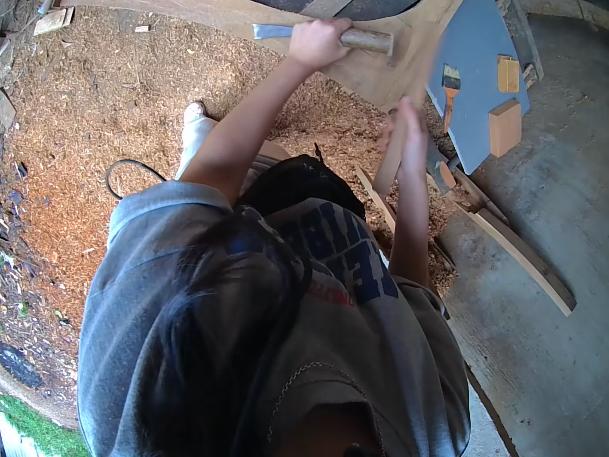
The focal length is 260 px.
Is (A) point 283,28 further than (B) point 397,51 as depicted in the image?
No

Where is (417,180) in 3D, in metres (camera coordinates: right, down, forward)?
(0.158, -0.068, 0.341)

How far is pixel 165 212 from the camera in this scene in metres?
0.195

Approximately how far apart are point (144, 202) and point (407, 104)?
1.102ft

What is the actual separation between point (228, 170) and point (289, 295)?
157mm

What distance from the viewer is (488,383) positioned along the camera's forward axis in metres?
0.582

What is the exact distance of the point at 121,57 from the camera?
0.765 metres

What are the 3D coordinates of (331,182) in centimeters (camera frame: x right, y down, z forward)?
(3.5, -6.0, 34.0)

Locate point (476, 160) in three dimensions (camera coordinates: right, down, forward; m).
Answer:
(0.529, -0.214, 0.665)

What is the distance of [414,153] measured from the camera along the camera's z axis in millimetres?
330

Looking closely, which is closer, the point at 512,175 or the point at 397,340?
the point at 397,340

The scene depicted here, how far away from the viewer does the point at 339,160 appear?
106.5cm

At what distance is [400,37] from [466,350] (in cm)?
92.0

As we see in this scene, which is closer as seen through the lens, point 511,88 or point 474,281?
point 511,88

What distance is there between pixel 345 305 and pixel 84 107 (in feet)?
4.299

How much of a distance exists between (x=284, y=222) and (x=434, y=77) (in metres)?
0.514

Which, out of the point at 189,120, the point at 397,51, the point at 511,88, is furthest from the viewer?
the point at 189,120

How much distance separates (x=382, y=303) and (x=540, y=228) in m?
0.888

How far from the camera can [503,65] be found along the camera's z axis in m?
0.461

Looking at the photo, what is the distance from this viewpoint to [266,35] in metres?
0.329

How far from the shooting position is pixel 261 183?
33.6 cm

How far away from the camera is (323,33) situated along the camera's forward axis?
0.287 meters

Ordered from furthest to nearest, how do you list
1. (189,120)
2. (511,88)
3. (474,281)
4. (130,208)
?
(189,120) → (474,281) → (511,88) → (130,208)
